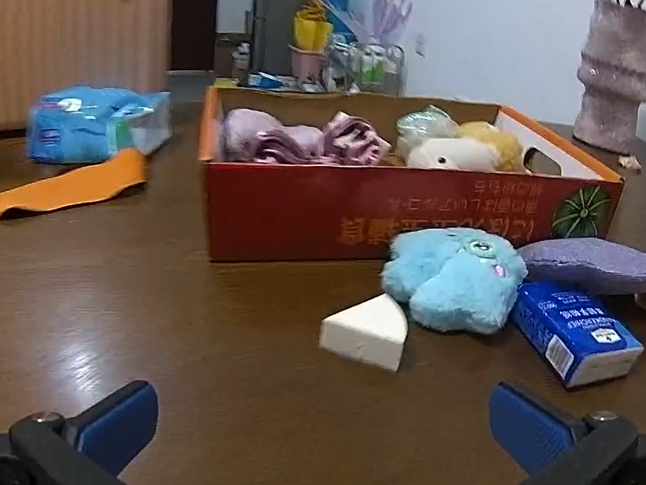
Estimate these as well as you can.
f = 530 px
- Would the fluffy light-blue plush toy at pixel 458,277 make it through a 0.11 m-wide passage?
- Yes.
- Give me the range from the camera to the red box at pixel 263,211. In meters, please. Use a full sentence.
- The depth of the red box at pixel 263,211 is 0.331 m.
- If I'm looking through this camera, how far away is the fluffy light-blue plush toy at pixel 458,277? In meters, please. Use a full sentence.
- The fluffy light-blue plush toy at pixel 458,277 has a depth from the camera of 0.299 m.
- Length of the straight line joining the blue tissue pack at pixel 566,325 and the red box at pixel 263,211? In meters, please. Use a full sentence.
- The Euclidean distance from the blue tissue pack at pixel 566,325 to the red box at pixel 263,211 measures 0.197 m.
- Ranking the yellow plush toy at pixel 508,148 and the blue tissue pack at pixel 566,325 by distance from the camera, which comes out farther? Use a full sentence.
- As for the yellow plush toy at pixel 508,148 and the blue tissue pack at pixel 566,325, the farther away is the yellow plush toy.
